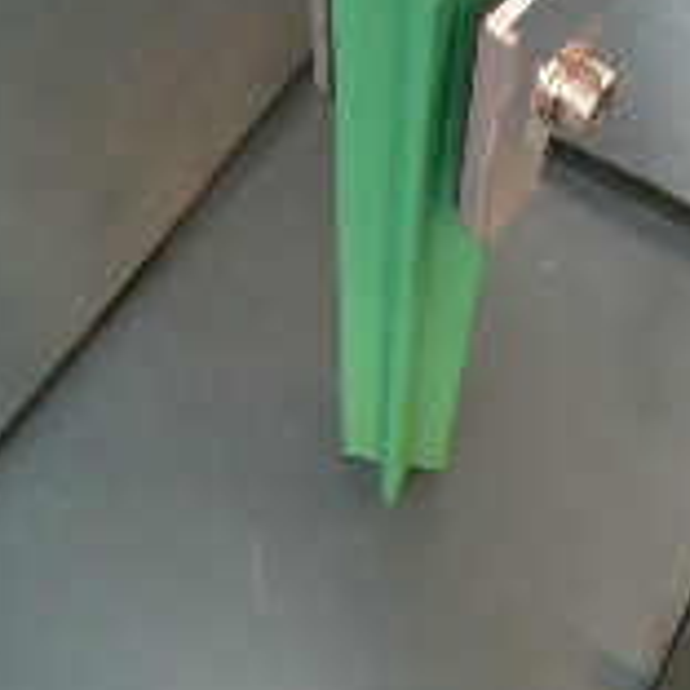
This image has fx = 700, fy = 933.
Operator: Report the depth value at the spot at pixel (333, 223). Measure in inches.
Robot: Approx. 11.2in
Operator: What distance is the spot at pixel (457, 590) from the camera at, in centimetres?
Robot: Approx. 22.0cm
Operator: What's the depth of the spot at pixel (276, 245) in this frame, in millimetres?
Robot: Approx. 281mm
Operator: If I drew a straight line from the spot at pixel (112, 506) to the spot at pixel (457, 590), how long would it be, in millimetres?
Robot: Approx. 115mm
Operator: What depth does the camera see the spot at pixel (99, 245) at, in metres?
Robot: Approx. 0.260m
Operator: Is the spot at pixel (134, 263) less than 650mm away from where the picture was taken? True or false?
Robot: True
